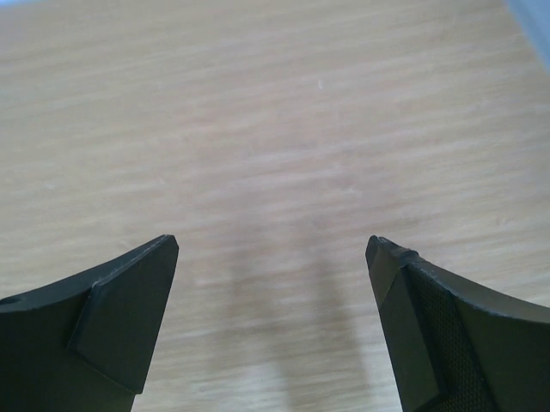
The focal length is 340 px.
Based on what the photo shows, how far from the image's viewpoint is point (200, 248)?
0.828 feet

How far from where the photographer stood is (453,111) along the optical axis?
10.83 inches

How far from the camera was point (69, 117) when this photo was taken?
321 mm

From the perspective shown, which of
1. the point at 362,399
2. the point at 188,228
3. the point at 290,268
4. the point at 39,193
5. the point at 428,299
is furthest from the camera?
the point at 39,193

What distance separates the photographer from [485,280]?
221 mm

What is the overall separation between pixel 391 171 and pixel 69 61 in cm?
34.6

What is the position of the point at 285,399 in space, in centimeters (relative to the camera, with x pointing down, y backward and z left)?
(12.0, -20.7, -0.6)

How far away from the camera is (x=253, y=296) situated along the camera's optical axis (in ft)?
0.768

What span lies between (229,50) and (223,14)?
55 mm

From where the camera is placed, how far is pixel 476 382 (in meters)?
0.071

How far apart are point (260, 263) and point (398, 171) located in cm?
12.6

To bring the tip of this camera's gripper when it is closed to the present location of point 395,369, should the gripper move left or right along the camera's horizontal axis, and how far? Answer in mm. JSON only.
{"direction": "right", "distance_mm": 45}

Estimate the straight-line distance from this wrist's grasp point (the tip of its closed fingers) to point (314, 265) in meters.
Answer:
0.096

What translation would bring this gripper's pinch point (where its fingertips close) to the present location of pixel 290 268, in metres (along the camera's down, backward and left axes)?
(0.026, -0.090, -0.013)

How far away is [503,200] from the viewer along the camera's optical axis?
0.241 m

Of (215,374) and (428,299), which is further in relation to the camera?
(215,374)

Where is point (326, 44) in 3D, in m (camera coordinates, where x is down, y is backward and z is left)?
(-0.155, -0.321, -0.049)

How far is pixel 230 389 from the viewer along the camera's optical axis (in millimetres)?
213

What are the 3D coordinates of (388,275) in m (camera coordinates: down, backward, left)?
(0.026, -0.127, -0.042)

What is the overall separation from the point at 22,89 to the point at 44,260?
0.649ft

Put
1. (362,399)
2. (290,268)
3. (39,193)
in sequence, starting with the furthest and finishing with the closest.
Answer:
(39,193), (290,268), (362,399)

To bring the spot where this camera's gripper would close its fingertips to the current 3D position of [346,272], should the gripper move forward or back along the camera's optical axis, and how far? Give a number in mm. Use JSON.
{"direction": "forward", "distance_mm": 84}

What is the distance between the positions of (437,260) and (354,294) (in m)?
0.062

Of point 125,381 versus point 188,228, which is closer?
point 125,381

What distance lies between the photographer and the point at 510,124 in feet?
0.867

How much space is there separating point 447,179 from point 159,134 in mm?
242
